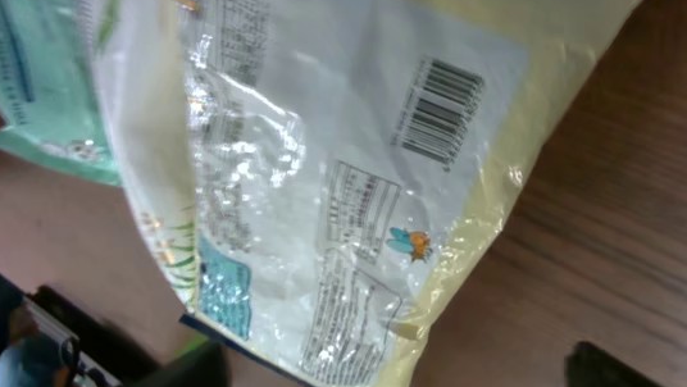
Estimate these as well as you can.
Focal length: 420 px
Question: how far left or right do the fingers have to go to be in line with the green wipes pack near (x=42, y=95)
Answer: 0.177 m left

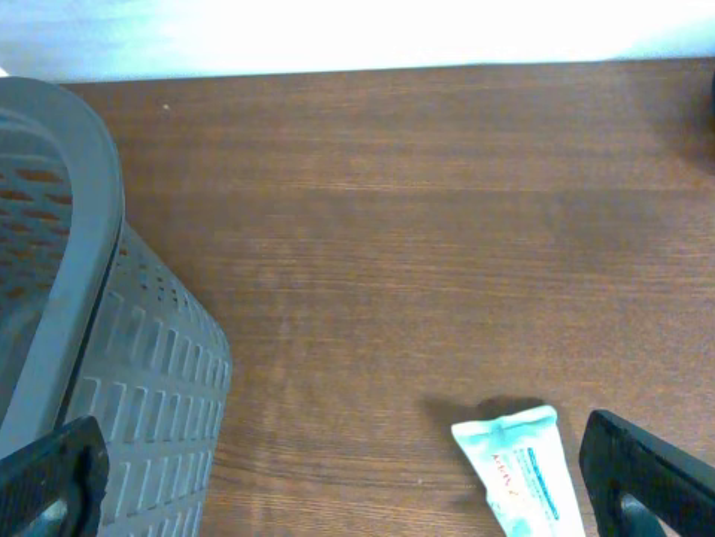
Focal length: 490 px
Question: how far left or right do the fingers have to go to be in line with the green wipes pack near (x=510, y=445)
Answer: 0.122 m right

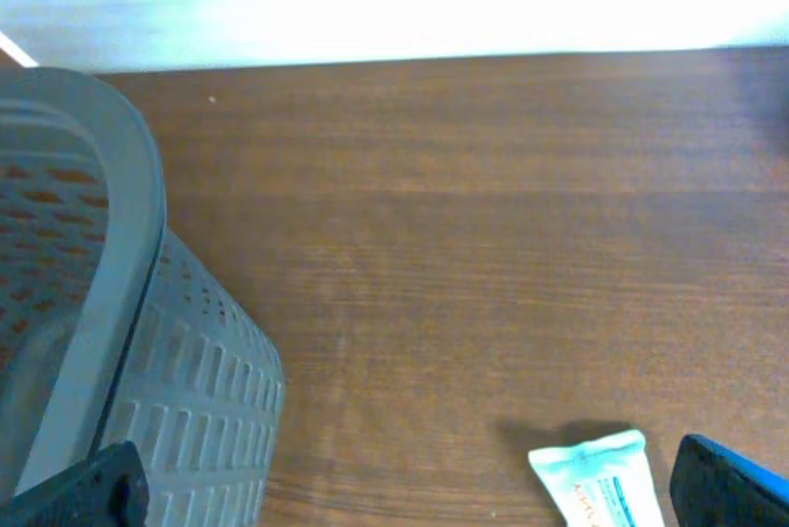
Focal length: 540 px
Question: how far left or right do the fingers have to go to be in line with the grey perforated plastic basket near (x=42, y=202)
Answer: 0.199 m left

